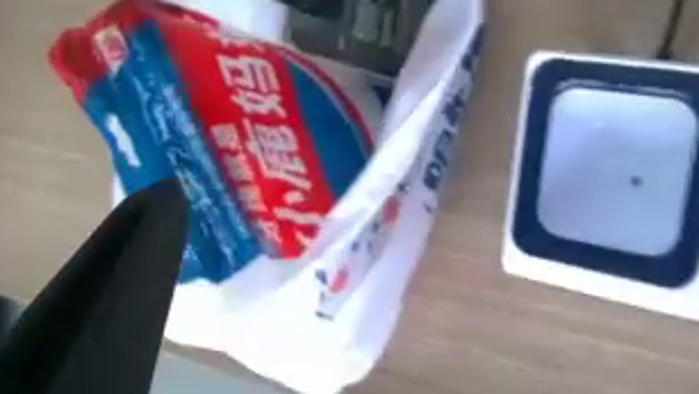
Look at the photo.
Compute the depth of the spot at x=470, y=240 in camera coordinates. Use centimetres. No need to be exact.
40
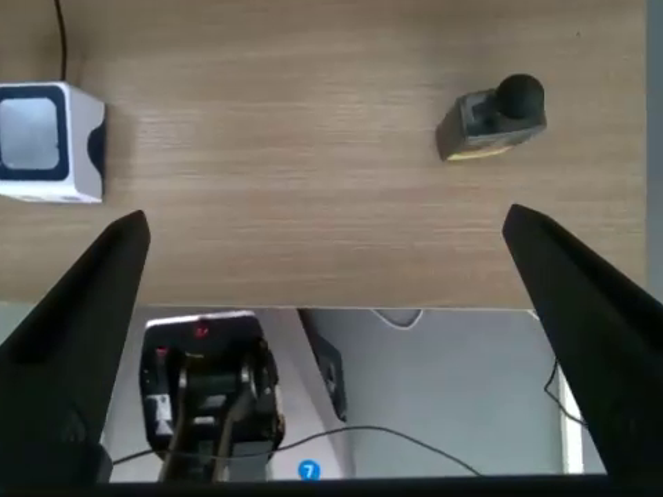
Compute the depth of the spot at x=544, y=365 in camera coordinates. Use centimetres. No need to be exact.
119
